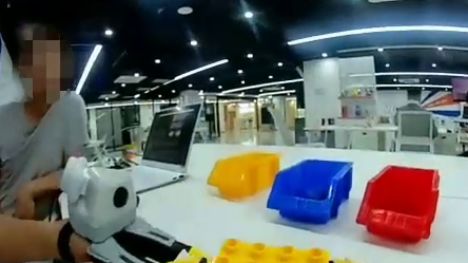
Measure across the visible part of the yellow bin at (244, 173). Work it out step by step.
Actual span ≈ 18.5 cm
Opposite edges: (208, 183), (278, 168)
Span in the image = √((278 − 208)² + (183 − 168)²) = 72 px
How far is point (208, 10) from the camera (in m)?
2.75
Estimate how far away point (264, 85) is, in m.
4.93
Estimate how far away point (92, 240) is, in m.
0.16
